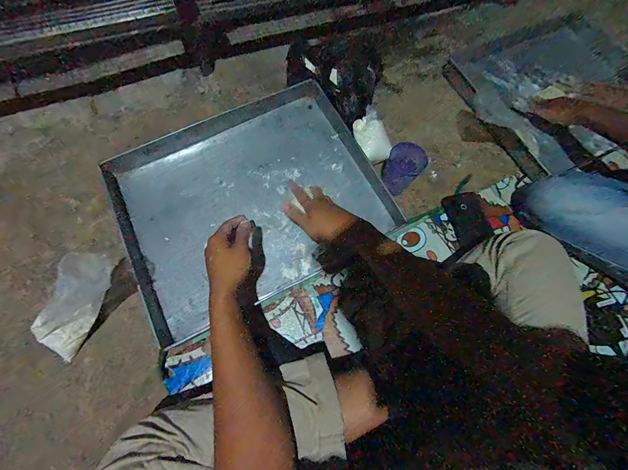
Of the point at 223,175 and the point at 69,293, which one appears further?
the point at 223,175

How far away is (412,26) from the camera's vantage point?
0.639 meters

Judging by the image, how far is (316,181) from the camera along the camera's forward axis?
646 millimetres

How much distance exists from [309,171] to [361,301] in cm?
31.1

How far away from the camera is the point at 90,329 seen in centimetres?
51.7

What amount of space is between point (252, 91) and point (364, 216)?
447mm

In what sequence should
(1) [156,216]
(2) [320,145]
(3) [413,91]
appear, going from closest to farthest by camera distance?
(1) [156,216] → (2) [320,145] → (3) [413,91]

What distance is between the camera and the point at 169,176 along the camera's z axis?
63.3cm

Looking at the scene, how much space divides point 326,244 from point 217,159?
322 millimetres

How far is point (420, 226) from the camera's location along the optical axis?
0.624 metres

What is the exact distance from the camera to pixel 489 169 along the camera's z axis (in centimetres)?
70.4

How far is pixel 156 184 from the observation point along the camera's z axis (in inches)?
24.50

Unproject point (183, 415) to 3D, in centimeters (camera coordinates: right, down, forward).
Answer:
(-18.1, 25.0, 39.5)

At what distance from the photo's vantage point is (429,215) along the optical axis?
633mm

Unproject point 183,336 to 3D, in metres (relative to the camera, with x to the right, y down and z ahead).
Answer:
(-0.240, 0.188, 0.525)

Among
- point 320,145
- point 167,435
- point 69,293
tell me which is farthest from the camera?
point 320,145

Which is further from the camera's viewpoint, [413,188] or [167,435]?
[413,188]

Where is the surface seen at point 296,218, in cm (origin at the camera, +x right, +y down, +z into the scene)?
(-3.8, -3.5, 61.2)

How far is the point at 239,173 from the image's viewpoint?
648 mm

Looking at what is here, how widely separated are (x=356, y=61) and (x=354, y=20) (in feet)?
0.271

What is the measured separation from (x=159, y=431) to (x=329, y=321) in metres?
0.307

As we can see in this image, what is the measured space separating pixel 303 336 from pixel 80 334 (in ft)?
1.299

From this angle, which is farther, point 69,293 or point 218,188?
point 218,188
